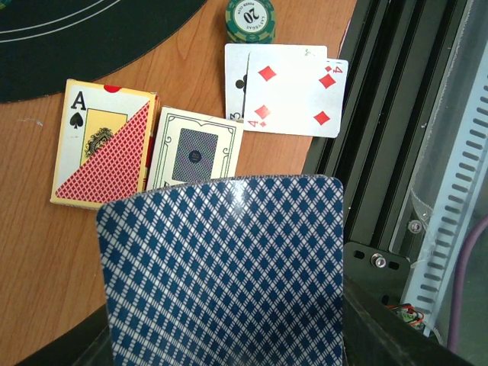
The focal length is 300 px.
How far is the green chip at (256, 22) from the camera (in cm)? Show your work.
Physical size ≈ 4.0 cm
Opposite edges: (225, 22), (275, 22)
Apparent size = 275 - 225 = 50 px
Depth = focal length × physical size / apparent size = 300 × 4.0 / 50 = 24.0 cm
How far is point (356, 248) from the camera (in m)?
0.261
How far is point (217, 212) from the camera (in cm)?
6.5
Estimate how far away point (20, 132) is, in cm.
23.0
